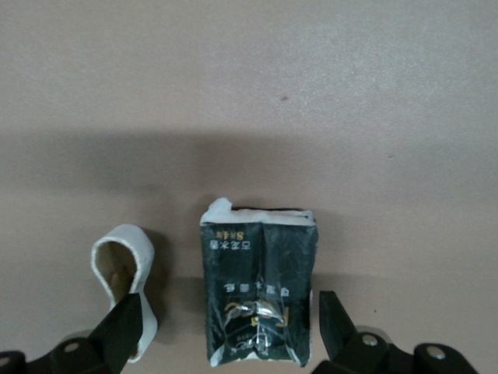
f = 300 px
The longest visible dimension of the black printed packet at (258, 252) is three inches.
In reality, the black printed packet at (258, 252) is two inches wide.
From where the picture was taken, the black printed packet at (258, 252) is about five inches away.
